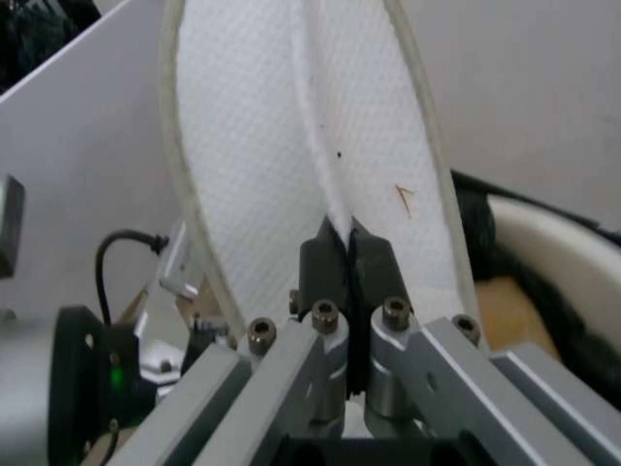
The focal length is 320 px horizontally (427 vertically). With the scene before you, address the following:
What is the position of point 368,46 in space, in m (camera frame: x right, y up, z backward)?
(0.025, 0.063, -0.141)

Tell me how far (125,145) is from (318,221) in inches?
27.37

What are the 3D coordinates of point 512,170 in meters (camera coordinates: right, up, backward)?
(0.372, 0.090, -0.581)

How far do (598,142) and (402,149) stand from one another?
506 mm

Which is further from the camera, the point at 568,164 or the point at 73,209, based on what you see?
the point at 73,209

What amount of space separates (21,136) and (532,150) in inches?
35.08

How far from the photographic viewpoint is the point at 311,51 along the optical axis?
133 millimetres

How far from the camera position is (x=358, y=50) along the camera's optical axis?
0.140m

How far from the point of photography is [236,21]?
13.5 cm

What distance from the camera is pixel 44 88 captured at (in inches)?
22.25

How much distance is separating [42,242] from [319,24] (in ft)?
2.343

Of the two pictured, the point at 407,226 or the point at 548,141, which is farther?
the point at 548,141

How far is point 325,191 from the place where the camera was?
0.429 feet

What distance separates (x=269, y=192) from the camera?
0.140 meters

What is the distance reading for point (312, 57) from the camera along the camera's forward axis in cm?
13.3

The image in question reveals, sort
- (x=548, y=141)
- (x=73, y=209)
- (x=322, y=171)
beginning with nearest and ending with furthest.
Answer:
(x=322, y=171), (x=548, y=141), (x=73, y=209)

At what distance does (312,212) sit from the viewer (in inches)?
5.54

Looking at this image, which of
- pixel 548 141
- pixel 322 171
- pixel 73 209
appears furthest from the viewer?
pixel 73 209

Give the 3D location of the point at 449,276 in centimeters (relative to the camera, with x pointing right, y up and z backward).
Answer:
(6.4, -1.5, -14.8)

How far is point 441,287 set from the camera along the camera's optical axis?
0.484ft

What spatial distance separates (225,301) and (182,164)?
0.049 meters

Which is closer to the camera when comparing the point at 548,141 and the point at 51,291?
the point at 548,141

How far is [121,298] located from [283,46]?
0.777 m
